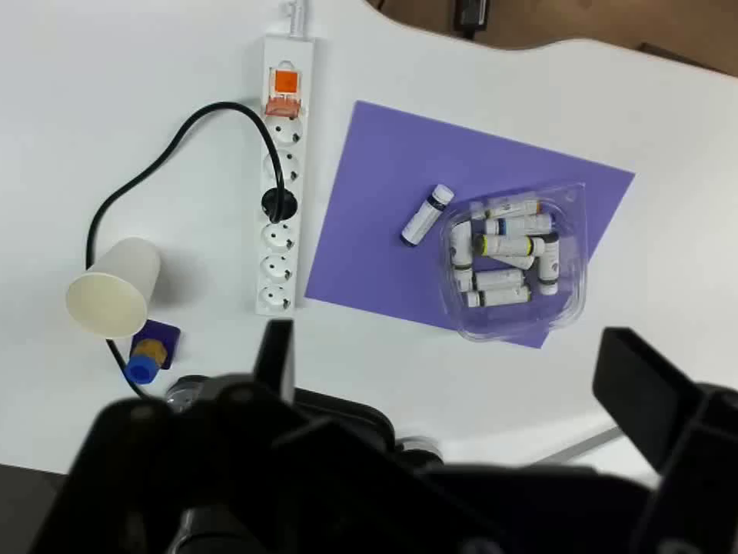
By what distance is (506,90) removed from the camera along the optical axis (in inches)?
23.69

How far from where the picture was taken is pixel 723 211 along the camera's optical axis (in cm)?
68.3

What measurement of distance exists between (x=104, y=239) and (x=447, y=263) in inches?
16.43

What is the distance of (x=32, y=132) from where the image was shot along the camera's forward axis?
0.602m

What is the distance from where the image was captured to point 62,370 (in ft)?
2.545

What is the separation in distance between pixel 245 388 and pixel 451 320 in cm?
64.2

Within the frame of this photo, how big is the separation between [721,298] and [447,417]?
1.297 feet

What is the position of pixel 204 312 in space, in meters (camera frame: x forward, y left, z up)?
(0.731, 0.216, -0.047)

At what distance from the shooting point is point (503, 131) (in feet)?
2.050

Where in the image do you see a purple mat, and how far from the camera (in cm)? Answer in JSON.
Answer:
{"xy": [370, 230], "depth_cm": 68.1}

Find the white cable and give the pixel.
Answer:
(298, 18)

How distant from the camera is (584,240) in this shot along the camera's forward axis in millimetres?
681

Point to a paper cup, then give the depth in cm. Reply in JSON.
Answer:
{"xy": [110, 299], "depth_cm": 57.8}

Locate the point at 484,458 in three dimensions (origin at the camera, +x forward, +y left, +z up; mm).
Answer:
(897, -181, -287)

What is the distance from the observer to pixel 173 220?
66.1 cm

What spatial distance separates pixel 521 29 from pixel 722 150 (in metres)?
0.745

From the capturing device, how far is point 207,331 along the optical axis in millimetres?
747

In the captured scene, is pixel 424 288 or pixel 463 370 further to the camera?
pixel 463 370

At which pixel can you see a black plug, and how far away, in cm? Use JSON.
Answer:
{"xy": [279, 204], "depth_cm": 58.7}

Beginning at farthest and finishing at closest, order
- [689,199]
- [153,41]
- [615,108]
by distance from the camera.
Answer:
[689,199] → [615,108] → [153,41]

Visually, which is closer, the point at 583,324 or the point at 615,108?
the point at 615,108
